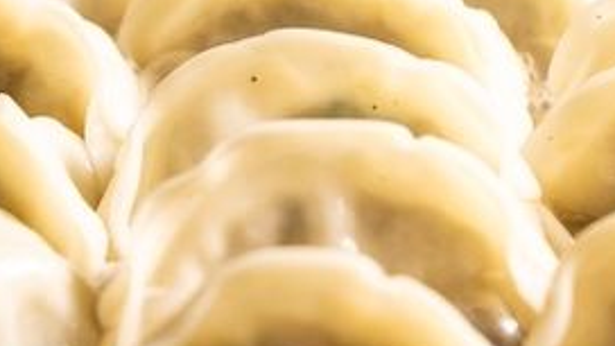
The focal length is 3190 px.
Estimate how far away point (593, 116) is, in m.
0.626
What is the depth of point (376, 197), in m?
0.609
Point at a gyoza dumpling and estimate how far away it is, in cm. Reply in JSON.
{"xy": [335, 211], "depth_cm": 60.9}
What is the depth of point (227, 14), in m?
0.675
